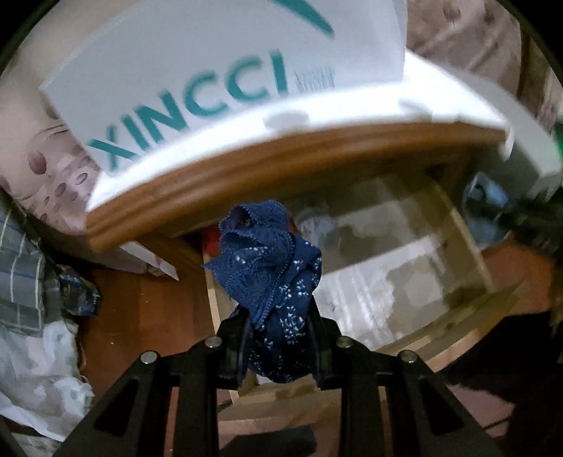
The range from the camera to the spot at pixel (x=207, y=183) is 0.126 m.
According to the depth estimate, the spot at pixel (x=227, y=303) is 0.264 m from the camera.
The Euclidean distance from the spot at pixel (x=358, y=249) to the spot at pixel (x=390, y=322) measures 0.120 m.
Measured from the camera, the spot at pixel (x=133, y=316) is 0.608 m away.
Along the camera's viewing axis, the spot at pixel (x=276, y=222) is 0.111 m out.
